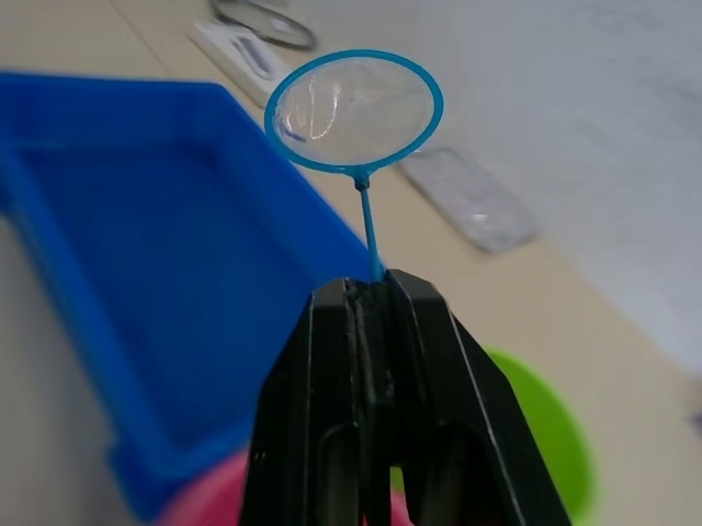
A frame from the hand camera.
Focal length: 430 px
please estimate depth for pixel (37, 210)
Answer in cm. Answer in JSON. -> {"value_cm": 23.7}
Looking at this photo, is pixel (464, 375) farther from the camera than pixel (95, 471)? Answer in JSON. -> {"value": false}
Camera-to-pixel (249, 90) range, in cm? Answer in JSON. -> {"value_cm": 53.4}
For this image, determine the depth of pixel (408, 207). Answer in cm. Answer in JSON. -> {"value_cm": 52.3}
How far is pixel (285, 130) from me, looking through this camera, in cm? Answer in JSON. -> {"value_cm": 16.7}
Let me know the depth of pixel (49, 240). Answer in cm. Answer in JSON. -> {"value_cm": 22.8}
